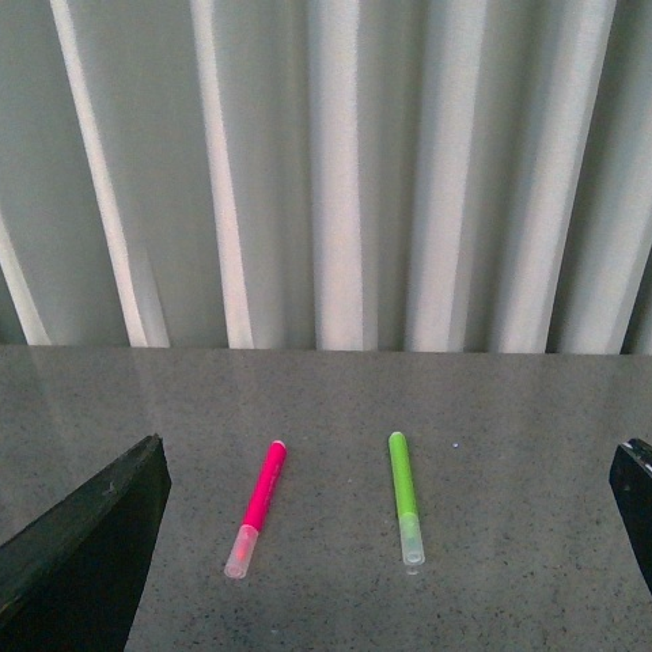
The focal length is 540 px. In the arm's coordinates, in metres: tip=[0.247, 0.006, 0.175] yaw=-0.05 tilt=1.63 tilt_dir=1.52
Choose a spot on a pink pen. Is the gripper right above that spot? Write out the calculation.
Pink pen: pixel (258, 505)
Spot straight below the gripper: below the image
Offset right in the image ≈ -0.077 m
Offset up in the image ≈ 0.241 m
Image right, in the arm's axes = (cos(yaw), sin(yaw)) = (cos(-0.05), sin(-0.05)) = (0.999, -0.050)
Image up, in the arm's axes = (-sin(yaw), cos(yaw)) = (0.050, 0.999)
Move = offset right × image right + offset up × image up = -0.077 × (0.999, -0.050) + 0.241 × (0.050, 0.999) = (-0.065, 0.245) m
New position = tip + move = (0.247, 0.006) + (-0.065, 0.245) = (0.182, 0.251) m
Distance to move = √((-0.065)² + 0.245²) = 0.253 m
Lined up (within 0.02 m)? 0.253 ≥ 0.02, so no
